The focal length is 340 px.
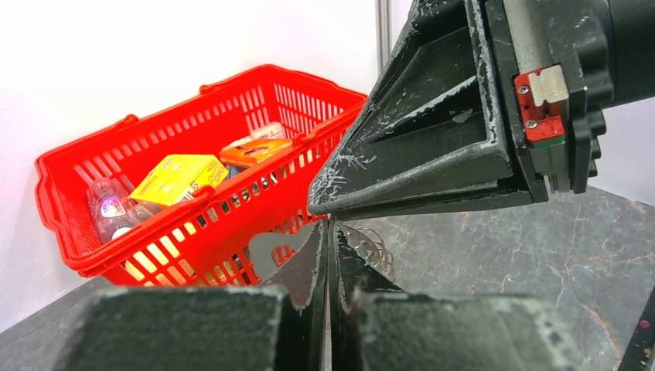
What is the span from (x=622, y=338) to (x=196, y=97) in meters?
0.770

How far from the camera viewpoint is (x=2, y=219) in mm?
528

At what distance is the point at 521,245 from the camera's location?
0.560 m

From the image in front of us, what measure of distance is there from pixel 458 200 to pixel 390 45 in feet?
2.862

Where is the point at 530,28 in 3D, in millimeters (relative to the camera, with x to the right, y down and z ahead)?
(58, -45, 94)

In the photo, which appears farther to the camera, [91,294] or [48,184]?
[91,294]

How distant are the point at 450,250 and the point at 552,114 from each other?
1.727 feet

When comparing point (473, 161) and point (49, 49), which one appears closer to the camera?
point (473, 161)

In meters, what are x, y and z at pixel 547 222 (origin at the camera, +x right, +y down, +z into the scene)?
(0.397, 0.066, 0.589)

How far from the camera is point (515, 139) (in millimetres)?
94

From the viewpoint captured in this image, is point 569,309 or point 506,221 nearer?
point 569,309

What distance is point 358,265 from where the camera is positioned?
9.5cm

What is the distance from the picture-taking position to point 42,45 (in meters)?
0.489

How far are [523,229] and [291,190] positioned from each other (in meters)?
0.416

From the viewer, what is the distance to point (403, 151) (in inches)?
4.71

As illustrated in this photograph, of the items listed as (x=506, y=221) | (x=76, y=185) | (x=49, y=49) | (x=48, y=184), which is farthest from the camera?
(x=506, y=221)

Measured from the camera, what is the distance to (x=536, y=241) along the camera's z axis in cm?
56.2

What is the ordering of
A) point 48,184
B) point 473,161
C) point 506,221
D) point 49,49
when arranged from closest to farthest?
point 473,161, point 48,184, point 49,49, point 506,221

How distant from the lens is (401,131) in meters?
0.121

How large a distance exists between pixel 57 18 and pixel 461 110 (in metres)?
0.618

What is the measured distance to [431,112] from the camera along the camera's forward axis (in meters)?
0.112

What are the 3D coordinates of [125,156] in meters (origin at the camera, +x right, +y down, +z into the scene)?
(-0.359, -0.052, 0.596)

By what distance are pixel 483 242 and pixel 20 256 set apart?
78.2 centimetres
